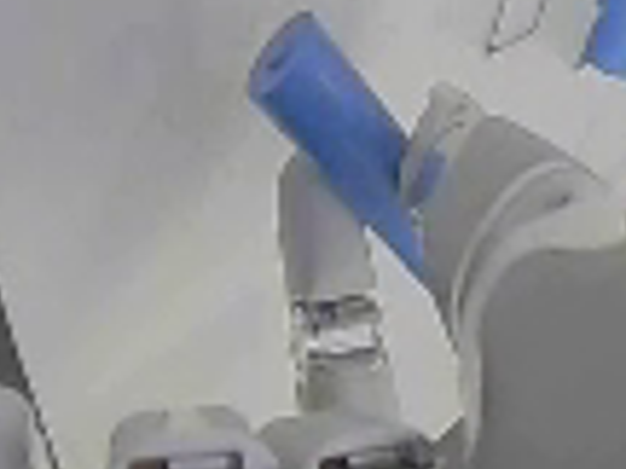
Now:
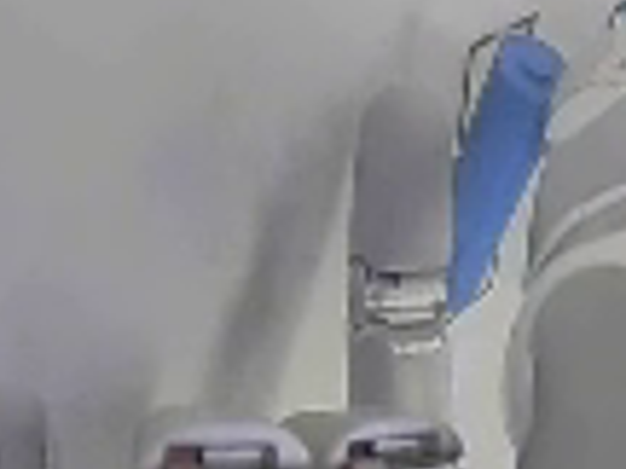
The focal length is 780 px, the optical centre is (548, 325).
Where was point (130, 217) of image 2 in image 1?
out of view
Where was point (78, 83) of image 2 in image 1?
out of view
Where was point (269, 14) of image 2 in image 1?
out of view
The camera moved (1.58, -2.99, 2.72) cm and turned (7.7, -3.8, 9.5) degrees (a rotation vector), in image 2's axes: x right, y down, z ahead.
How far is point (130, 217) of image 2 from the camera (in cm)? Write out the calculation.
In image 1: out of view, so can't triangulate
Depth ≈ 9.8 cm
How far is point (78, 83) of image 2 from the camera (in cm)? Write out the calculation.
In image 1: out of view, so can't triangulate
Depth ≈ 8.3 cm
